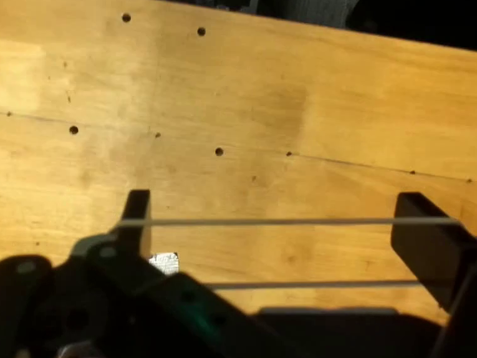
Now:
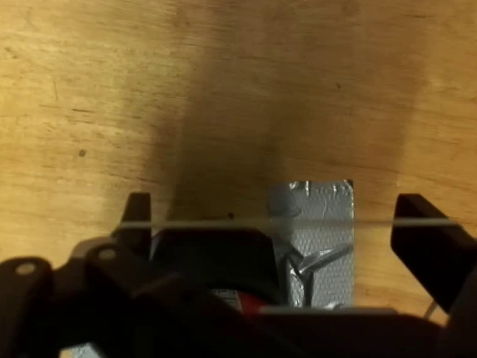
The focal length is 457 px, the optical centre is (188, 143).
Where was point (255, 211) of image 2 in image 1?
hidden
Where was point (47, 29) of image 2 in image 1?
[16, 182]
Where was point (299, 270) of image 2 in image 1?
hidden
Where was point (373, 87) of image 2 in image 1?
[186, 206]
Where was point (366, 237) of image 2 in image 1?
hidden
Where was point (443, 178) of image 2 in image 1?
[223, 250]
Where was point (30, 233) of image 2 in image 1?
hidden
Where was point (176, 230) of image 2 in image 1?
hidden
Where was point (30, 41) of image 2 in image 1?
[8, 188]
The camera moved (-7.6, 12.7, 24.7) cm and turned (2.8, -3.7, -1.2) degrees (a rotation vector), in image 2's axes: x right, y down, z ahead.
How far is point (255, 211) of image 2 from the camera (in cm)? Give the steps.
Match in image 1: hidden, so can't triangulate
Estimated depth ≈ 26.4 cm
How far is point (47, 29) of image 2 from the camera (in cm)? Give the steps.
Match in image 1: (16, 182)
Lens distortion: small
Corrected for the turn = (16, 182) rotated by (-2.8, 3.7, 1.2) degrees = (47, 200)
Disparity in y = 200 - 29 = 171 px
Pixels from centre = 200 - 143 = 57 px
Depth = (focal length * move down - pixels from centre * move ahead) / disparity = (457 * 12.7 - 57 * 24.7) / 171 = (5803.9 - 1407.9) / 171 = 4396 / 171 = 25.7 cm
